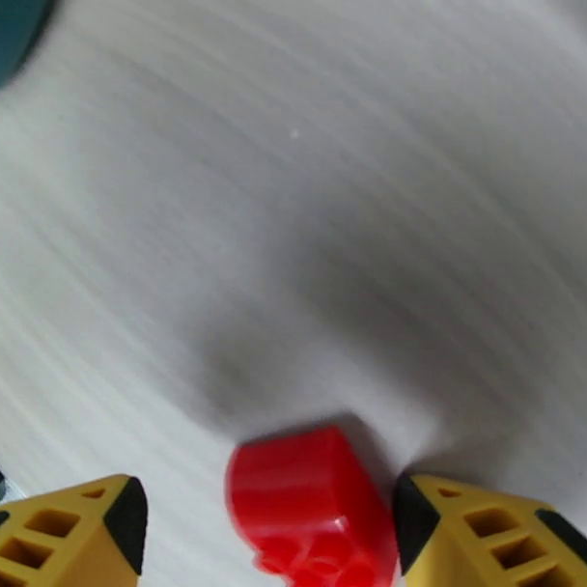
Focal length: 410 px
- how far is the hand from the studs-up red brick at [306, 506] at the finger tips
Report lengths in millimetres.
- 13 millimeters
